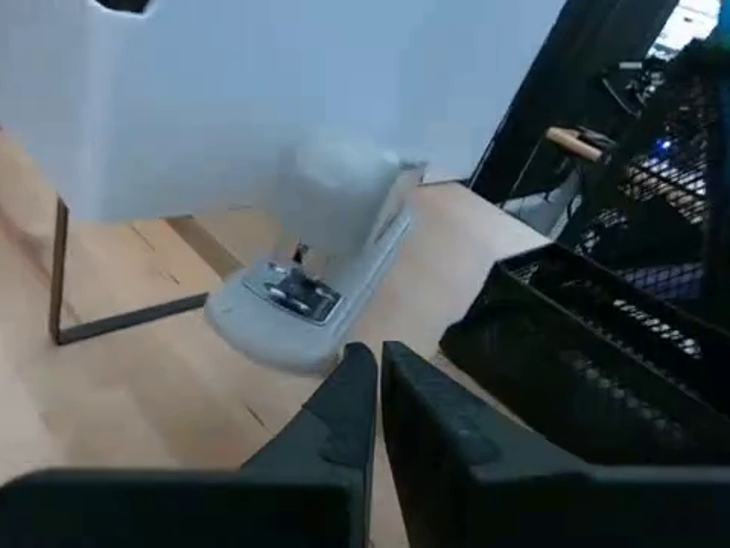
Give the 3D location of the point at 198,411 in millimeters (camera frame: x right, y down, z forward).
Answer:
(-97, 80, 279)

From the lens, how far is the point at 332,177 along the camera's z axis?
149mm

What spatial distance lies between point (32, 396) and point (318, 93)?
0.216m

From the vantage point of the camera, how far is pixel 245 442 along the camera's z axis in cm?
27.5

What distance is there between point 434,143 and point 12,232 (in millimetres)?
306

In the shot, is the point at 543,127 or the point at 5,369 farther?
the point at 543,127

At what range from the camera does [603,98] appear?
2.468 meters

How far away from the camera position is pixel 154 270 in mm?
369

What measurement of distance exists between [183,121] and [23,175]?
360mm

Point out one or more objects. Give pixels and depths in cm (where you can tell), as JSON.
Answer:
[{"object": "black organizer tray", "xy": [601, 358], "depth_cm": 13.7}, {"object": "pale stapler", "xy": [311, 267]}]

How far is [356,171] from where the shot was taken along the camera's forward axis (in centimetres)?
15.1

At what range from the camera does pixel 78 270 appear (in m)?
0.336

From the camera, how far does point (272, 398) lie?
1.018 ft

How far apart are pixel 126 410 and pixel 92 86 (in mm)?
195

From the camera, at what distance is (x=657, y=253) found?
0.179 metres

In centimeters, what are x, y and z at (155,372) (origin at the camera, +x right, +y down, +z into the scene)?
(-12.8, 6.0, 29.0)

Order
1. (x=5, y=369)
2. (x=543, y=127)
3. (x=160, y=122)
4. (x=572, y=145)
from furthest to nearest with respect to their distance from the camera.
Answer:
(x=543, y=127), (x=572, y=145), (x=5, y=369), (x=160, y=122)

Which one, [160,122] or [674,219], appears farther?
[674,219]
